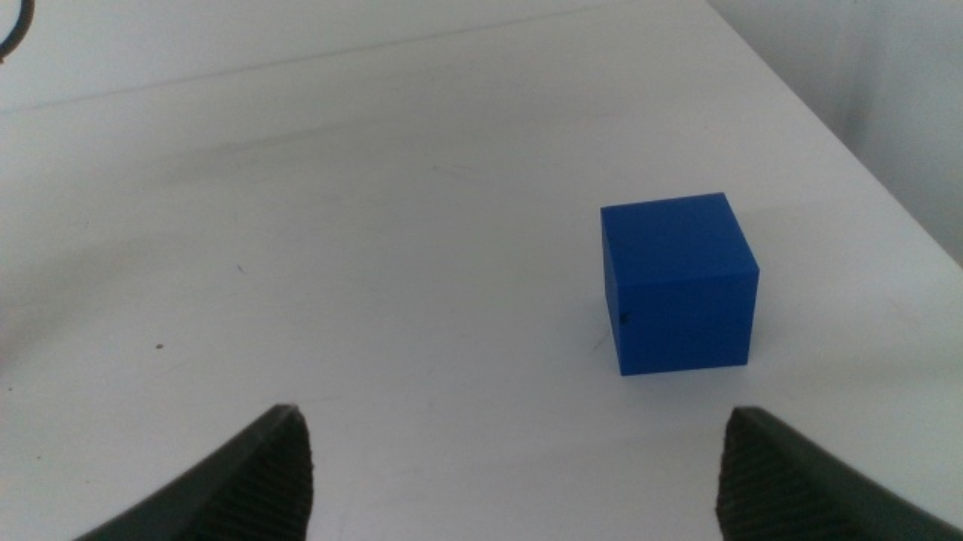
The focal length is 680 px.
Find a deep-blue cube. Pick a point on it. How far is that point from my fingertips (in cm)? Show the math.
Where the fingertips would meet: at (519, 451), depth: about 11.9 cm
Deep-blue cube: at (680, 262), depth: about 25.1 cm
Ahead = object depth - fingertip depth = 25.1 - 11.9 = 13.2 cm
Right of the fingertips: about 6.7 cm
Down from the fingertips: about -3.4 cm
Total distance = sqrt(ahead^2 + right^2 + down^2) = sqrt(13.2^2 + 6.7^2 + (-3.4)^2) = 15.2 cm
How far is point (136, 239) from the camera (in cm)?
41.9
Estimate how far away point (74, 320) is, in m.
0.367
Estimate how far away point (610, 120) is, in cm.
44.5
